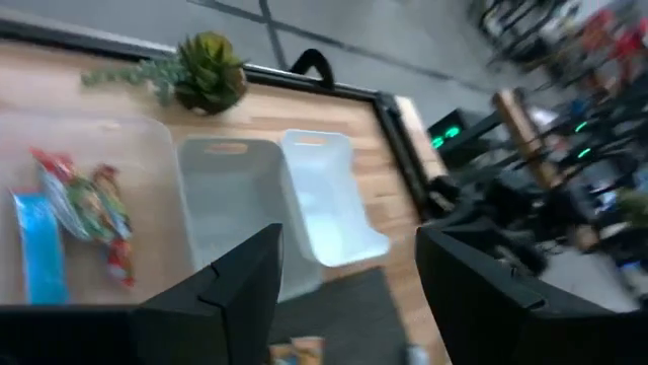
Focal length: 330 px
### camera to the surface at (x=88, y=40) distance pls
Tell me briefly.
Roughly 0.419 m from the viewpoint.

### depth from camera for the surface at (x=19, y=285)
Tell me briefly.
About 0.291 m.

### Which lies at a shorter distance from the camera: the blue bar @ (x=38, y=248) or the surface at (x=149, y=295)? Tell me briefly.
The blue bar @ (x=38, y=248) is in front.

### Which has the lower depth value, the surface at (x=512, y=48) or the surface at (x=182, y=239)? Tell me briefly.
The surface at (x=182, y=239).

